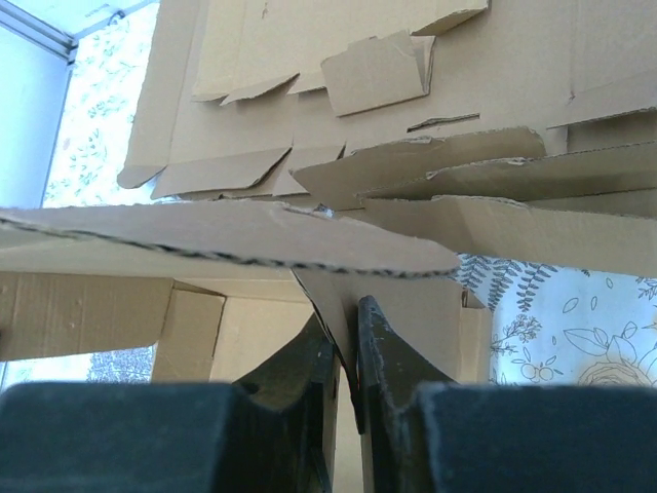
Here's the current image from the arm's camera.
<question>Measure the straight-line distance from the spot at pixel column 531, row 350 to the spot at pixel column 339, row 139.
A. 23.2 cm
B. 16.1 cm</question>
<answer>A.</answer>
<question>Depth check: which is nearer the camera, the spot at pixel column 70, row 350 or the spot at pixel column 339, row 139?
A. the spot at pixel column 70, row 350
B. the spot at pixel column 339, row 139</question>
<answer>A.</answer>
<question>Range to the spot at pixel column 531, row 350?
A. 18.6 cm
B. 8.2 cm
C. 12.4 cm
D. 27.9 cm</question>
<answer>D.</answer>
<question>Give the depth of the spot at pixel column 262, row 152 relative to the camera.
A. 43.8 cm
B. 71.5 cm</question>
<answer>A.</answer>
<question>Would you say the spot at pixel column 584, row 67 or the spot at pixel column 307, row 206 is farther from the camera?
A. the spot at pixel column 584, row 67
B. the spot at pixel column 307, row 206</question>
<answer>B.</answer>
